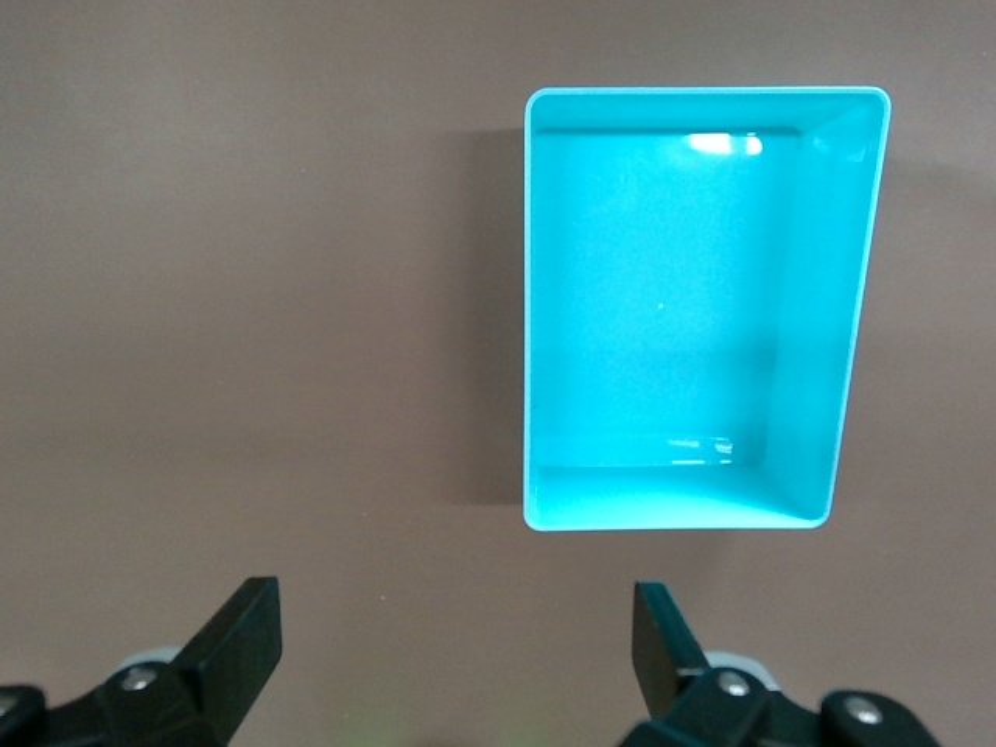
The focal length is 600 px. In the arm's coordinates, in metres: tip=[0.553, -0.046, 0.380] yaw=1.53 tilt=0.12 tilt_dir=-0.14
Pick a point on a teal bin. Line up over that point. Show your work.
Teal bin: at (701, 218)
Going straight down, the gripper lands at: (489, 341)
Error right in the image ≈ 0.182 m
Error up in the image ≈ 0.105 m
Image right, in the arm's axes = (cos(yaw), sin(yaw)) = (cos(1.53), sin(1.53)) = (0.041, 0.999)
Image up, in the arm's axes = (-sin(yaw), cos(yaw)) = (-0.999, 0.041)
Move = error right × image right + error up × image up = 0.182 × (0.041, 0.999) + 0.105 × (-0.999, 0.041) = (-0.097, 0.186) m
Target = tip + move = (0.553, -0.046) + (-0.097, 0.186) = (0.456, 0.140) m
Length of the move = √((-0.097)² + 0.186²) = 0.210 m
Already lined up (within 0.02 m)? 0.210 ≥ 0.02, so no
